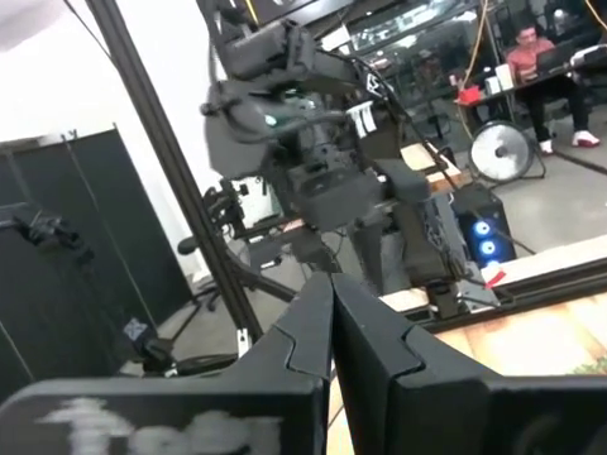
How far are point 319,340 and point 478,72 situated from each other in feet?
15.93

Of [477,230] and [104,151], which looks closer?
[477,230]

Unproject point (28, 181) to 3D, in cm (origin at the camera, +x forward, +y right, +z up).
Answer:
(284.0, -193.1, 32.4)

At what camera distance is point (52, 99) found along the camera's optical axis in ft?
12.20

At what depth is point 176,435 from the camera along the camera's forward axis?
0.111 feet

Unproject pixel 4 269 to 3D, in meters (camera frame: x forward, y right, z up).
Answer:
(2.553, -1.889, -0.268)

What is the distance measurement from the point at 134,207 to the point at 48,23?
1.83 metres

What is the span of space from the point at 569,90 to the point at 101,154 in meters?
4.53

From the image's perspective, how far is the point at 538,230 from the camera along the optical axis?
2913mm

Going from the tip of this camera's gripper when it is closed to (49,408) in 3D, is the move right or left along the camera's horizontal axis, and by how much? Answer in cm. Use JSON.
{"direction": "left", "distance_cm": 3.0}

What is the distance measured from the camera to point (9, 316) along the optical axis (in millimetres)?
2512

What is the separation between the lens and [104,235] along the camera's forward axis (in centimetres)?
332.1

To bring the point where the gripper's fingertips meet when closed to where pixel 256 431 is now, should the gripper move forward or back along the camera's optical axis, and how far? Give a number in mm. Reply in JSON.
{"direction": "back", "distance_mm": 75}

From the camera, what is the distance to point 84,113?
368.6 cm

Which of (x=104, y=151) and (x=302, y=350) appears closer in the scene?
(x=302, y=350)

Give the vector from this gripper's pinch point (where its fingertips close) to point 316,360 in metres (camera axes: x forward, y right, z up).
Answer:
(-0.047, -0.007, -0.002)

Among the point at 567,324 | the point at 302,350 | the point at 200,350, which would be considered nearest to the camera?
the point at 302,350

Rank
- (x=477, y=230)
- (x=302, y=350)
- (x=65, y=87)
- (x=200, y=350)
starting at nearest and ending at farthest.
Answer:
(x=302, y=350)
(x=477, y=230)
(x=200, y=350)
(x=65, y=87)

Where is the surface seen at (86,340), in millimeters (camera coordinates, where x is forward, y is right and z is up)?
(2967, -1582, -825)

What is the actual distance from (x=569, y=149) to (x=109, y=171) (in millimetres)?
4483

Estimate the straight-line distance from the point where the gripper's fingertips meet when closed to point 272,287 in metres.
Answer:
0.67

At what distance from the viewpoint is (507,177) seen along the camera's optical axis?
12.379ft

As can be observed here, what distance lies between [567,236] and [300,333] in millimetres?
3123

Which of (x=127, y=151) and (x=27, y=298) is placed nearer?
(x=27, y=298)

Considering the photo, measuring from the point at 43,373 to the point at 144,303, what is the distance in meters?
0.99

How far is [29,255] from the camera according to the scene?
2.73 meters

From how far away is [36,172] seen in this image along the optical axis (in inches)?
114.54
